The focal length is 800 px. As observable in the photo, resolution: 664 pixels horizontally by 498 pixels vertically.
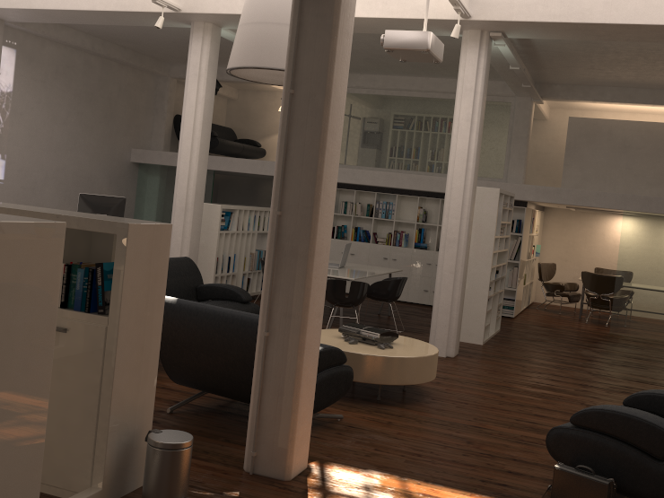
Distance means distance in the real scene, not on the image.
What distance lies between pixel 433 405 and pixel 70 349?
483 cm

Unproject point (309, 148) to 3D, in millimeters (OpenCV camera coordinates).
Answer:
(-176, -776, 6116)

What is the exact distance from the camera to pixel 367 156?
19.4 meters

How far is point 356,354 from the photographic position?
28.8 ft

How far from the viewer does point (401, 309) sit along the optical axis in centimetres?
1737

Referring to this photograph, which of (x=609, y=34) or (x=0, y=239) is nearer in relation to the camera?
(x=0, y=239)

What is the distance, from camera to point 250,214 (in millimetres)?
15794

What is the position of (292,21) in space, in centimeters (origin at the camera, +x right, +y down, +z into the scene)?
(-30, -177, 614)

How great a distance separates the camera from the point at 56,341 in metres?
5.50

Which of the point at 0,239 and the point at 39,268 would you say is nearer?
the point at 0,239

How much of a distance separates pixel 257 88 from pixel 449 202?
43.3 feet

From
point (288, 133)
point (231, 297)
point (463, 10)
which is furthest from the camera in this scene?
point (231, 297)

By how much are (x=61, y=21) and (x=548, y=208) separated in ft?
43.6

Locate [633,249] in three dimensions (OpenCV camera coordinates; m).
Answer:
(6.38, 0.02, 16.75)

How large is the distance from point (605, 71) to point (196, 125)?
8.15m

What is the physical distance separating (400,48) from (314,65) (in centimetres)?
316

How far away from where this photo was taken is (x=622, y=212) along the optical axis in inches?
706

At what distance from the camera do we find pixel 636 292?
16750 mm

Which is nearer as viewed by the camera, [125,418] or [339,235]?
[125,418]

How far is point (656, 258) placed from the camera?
54.4ft

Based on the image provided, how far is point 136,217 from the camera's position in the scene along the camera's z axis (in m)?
21.0

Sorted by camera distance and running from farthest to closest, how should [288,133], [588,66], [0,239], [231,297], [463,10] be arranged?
[588,66] > [231,297] > [463,10] > [288,133] > [0,239]

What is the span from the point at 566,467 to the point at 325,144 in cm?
314
